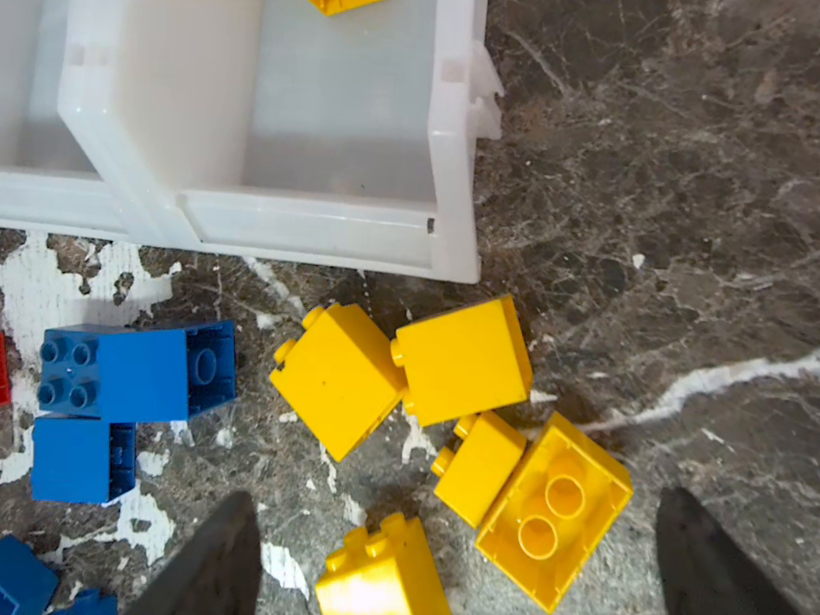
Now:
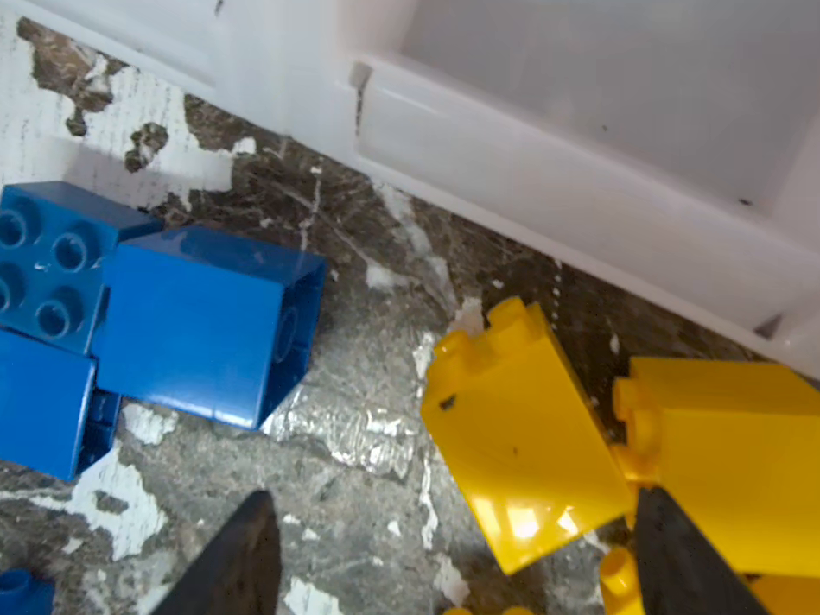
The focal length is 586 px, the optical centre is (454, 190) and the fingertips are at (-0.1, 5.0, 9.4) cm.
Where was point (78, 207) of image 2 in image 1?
[87, 332]
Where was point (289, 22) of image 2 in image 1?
[137, 188]
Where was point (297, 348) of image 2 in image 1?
[221, 379]
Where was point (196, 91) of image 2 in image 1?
[141, 243]
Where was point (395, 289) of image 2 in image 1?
[275, 325]
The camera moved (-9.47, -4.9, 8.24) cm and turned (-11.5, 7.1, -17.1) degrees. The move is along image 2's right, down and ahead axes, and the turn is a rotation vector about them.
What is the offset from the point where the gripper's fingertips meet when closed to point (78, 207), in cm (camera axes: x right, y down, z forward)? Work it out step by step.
Match in image 1: (87, 332)
Lens distortion: small, but non-square pixels can throw off triangulation
Depth: about 14.5 cm
Right of the camera = (x - centre x) * depth / focal length = (78 - 454) * 14.5 / 586 = -9.3 cm
Down from the camera = (y - centre y) * depth / focal length = (207 - 190) * 14.5 / 586 = 0.4 cm
Offset = (right, down, depth) - fingertips = (-9.3, 0.4, 14.5) - (-0.1, 5.0, 9.4) = (-9.2, -4.6, 5.1) cm
Is that point where the fingertips would close? no
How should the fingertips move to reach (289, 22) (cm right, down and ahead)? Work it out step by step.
Match in image 1: (137, 188)
Lens distortion: small
With the camera's turn undone = (137, 188) rotated by (11.5, -7.1, 17.1) degrees = (57, -52)
Parallax in x = 57 - 289 = -232 px
Pixels from centre = 57 - 454 = -397 px
Depth = (focal length * move right - pixels from centre * move ahead) / parallax = (586 * (-9.47) - (-397) * 8.24) / (-232) = (-5549.42 - (-3271.28)) / (-232) = -2278.14 / (-232) = 9.8 cm
Right of the camera: about -2.8 cm
Down from the camera: about -2.6 cm
Offset = (right, down, depth) - fingertips = (-2.8, -2.6, 9.8) - (-0.1, 5.0, 9.4) = (-2.7, -7.6, 0.4) cm
Is that point where the fingertips would close? no
